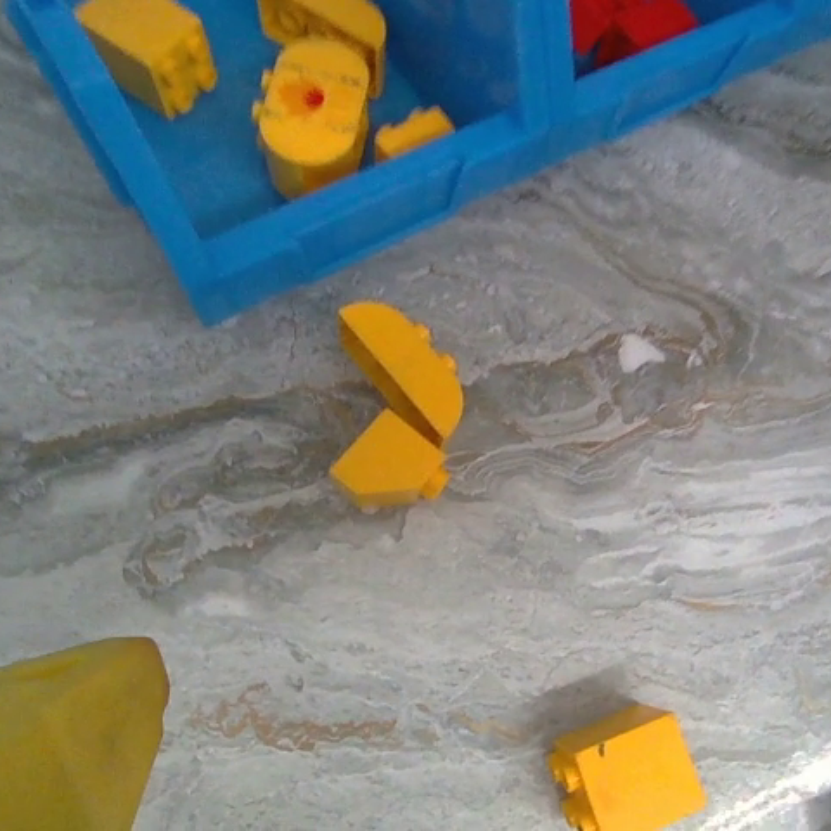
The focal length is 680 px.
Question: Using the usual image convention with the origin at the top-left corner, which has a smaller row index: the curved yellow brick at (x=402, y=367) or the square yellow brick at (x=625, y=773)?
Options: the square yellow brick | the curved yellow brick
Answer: the curved yellow brick

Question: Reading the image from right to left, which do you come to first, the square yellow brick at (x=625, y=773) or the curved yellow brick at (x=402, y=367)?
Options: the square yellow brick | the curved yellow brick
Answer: the square yellow brick

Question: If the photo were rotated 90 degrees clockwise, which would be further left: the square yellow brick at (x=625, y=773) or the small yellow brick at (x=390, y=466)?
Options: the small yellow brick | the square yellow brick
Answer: the square yellow brick

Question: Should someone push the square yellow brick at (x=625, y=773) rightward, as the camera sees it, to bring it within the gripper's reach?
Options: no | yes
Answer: no

